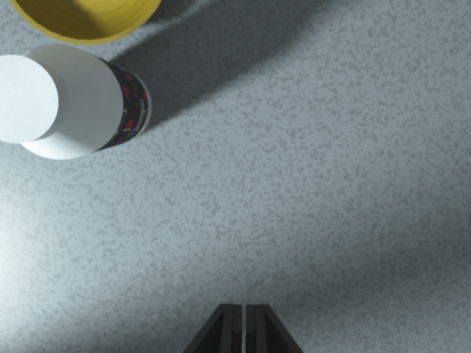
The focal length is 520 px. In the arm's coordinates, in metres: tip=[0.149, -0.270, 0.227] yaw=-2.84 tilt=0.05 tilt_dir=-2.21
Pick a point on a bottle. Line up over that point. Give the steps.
Bottle: pixel (60, 101)
Going straight down, the gripper lands at: (232, 191)
Error right in the image ≈ -0.062 m
Error up in the image ≈ 0.056 m
Image right, in the arm's axes = (cos(yaw), sin(yaw)) = (cos(-2.84), sin(-2.84)) = (-0.955, -0.297)
Image up, in the arm's axes = (-sin(yaw), cos(yaw)) = (0.297, -0.955)
Move = error right × image right + error up × image up = -0.062 × (-0.955, -0.297) + 0.056 × (0.297, -0.955) = (0.076, -0.035) m
Goal = tip + move = (0.149, -0.270) + (0.076, -0.035) = (0.225, -0.305) m
Distance to move = √(0.076² + (-0.035)²) = 0.084 m
Lined up already (within 0.02 m)? 0.084 ≥ 0.02, so no
